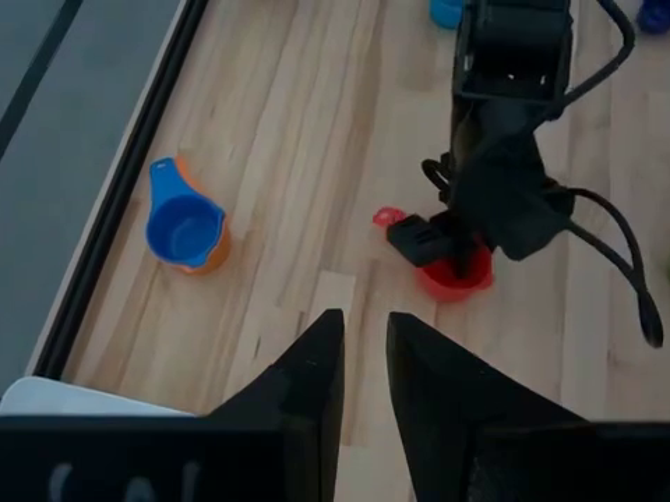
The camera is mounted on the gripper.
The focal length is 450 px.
Is pixel column 529, row 144 less than 700 mm from the camera? Yes or no?
yes
Is pixel column 143, row 342 less than 300 mm from the camera? Yes or no?
no
Is pixel column 591, row 46 less than 1000 mm from the camera? Yes or no?
yes
Is pixel column 436, row 28 less than 330 mm from the camera? Yes or no?
no
Is pixel column 236, row 80 less than 300 mm from the camera? Yes or no?
no
Is pixel column 158, row 115 less than 500 mm from the camera? Yes or no?
no
I want to know how far pixel column 436, row 28 is from pixel column 535, row 329. No need to be exact. Reply in plain English.
The Euclidean distance from pixel column 436, row 28 to pixel column 535, row 329 measures 431 mm.
